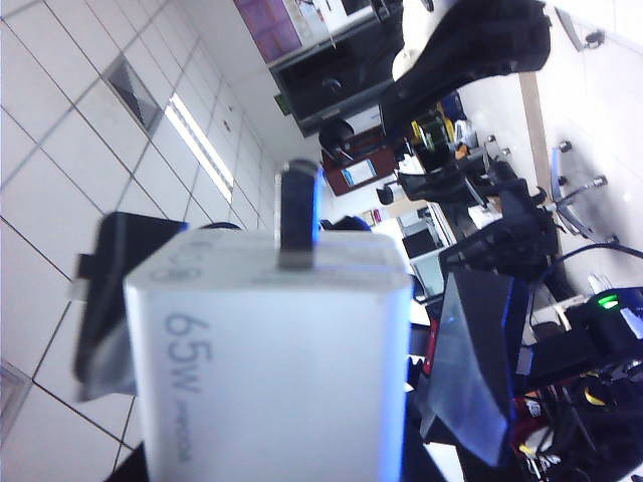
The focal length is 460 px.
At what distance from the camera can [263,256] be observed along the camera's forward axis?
8.4 cm

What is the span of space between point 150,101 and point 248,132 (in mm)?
2158

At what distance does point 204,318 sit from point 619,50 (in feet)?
7.05

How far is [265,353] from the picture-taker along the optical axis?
0.242ft

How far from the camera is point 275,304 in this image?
0.07 m

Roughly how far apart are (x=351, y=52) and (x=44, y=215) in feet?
13.27

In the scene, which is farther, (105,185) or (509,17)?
(105,185)

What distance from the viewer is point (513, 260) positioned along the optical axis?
276.5 centimetres

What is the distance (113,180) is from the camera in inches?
121.85

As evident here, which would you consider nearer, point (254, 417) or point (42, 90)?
point (254, 417)

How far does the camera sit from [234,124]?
5.65 metres

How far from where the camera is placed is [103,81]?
3.38 metres

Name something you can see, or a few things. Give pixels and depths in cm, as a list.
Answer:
- white charger (262, 403): 7.6 cm

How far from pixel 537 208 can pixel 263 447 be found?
2.77m

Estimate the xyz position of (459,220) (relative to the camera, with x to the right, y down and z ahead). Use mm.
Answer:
(1059, -153, 3664)

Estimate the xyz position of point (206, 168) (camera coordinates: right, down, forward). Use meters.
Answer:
(-1.202, -0.708, 4.541)

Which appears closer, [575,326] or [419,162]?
[575,326]

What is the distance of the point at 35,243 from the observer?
235.3cm
